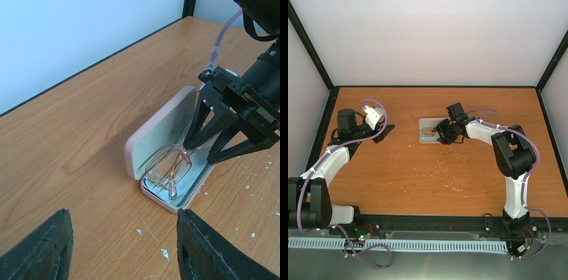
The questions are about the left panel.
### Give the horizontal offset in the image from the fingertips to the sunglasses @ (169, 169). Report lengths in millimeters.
Right by 67 mm

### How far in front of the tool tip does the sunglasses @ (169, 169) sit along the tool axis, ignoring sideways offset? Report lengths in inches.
8.3 in

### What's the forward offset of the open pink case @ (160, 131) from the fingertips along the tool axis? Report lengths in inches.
8.3 in

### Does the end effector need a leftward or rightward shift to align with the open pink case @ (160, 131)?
Right

